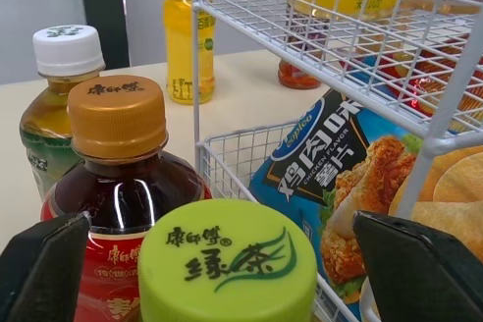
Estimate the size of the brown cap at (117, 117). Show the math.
Actual size ≈ 2.9 cm
Edge pixels: (71, 122), (164, 112)
Size in pixels = √((164 - 71)² + (122 - 112)²) = 94 px
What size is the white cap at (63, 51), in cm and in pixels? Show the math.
Actual size ≈ 2.9 cm
Edge pixels: (35, 56), (99, 45)
Size in pixels = √((99 - 35)² + (56 - 45)²) = 65 px
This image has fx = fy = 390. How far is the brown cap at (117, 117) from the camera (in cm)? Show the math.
Depth = focal length · actual size / size in pixels = 390 · 2.9 / 94 = 12.0 cm
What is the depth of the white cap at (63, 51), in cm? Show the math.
Depth = focal length · actual size / size in pixels = 390 · 2.9 / 65 = 17.4 cm
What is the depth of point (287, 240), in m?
0.071
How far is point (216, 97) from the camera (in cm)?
50.9
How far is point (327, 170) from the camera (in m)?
0.224
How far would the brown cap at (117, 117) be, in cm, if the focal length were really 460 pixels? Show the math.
Depth = focal length · actual size / size in pixels = 460 · 2.9 / 94 = 14.2 cm
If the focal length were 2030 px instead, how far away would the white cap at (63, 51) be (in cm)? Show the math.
Depth = focal length · actual size / size in pixels = 2030 · 2.9 / 65 = 90.6 cm
